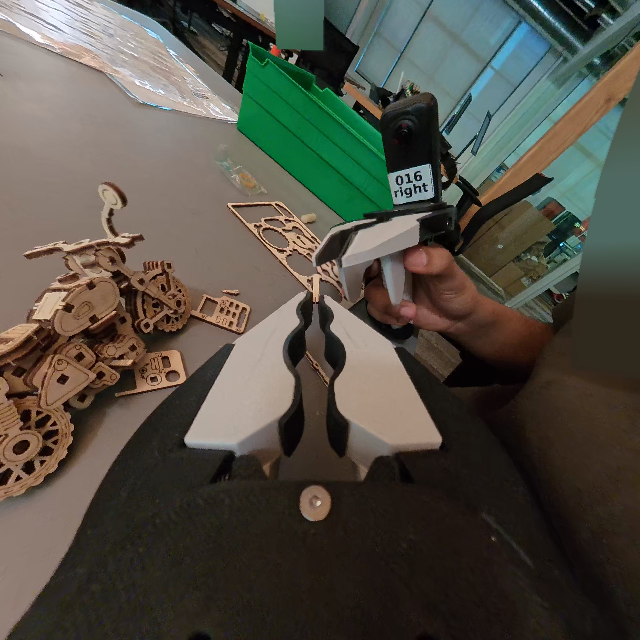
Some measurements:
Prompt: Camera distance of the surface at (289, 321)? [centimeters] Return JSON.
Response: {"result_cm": 10.7}

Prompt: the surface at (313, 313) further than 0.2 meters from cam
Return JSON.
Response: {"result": true}

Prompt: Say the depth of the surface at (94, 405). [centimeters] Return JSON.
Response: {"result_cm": 12.6}

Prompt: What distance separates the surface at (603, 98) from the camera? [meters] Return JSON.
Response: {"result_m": 1.792}

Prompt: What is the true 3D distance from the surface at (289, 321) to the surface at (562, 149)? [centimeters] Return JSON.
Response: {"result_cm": 289.3}

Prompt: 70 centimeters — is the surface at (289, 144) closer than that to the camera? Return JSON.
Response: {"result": true}

